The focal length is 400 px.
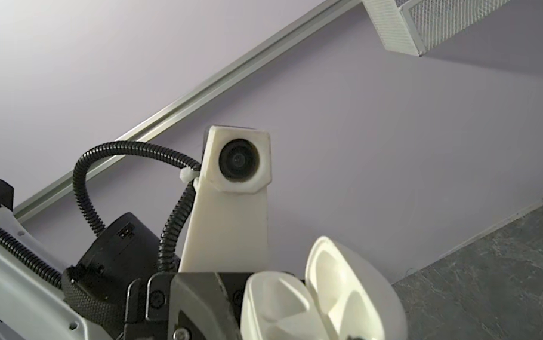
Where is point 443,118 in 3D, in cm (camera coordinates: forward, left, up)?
(62.5, -26.0, 7.6)

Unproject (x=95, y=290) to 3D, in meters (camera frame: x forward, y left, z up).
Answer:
(0.257, 0.114, -0.071)

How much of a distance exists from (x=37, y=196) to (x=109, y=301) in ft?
1.60

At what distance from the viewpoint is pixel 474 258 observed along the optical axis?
1.916ft

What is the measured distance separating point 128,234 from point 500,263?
0.48 metres

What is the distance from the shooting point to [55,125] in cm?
64.3

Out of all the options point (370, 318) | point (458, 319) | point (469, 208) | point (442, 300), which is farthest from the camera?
point (469, 208)

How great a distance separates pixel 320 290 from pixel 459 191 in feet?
1.92

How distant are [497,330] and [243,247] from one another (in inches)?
15.21

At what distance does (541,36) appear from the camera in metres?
0.60

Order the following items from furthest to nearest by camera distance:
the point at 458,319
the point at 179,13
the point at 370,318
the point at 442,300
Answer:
the point at 179,13, the point at 442,300, the point at 458,319, the point at 370,318

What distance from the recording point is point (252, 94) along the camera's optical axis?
62.4 centimetres

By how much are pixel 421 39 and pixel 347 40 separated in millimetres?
165

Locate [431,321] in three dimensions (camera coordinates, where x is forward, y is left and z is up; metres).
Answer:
(0.533, -0.197, -0.173)

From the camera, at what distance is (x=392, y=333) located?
0.10 metres

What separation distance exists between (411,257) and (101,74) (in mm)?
568

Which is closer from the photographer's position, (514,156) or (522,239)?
(522,239)

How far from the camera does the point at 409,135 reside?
0.63m

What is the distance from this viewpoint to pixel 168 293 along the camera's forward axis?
0.19 m

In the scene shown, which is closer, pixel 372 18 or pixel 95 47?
pixel 372 18

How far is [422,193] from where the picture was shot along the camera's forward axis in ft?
2.12

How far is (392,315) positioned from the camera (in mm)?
105
